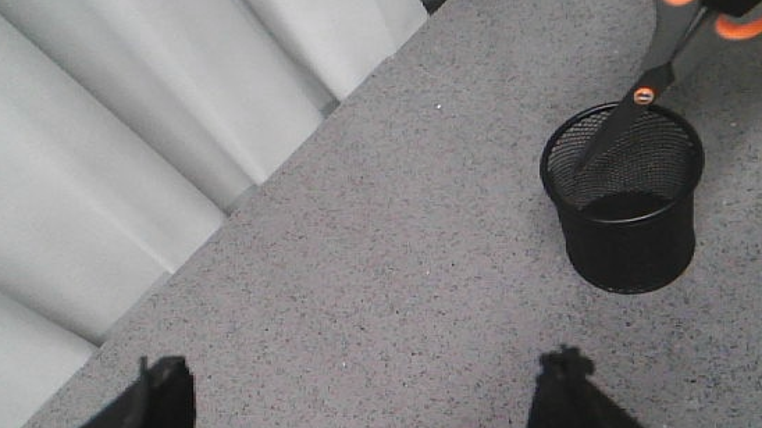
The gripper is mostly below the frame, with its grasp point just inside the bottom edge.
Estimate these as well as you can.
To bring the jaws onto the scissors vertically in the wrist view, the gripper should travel 0.037 m up.
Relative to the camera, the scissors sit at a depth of 0.342 m.
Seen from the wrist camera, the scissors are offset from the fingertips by 0.166 m to the right.
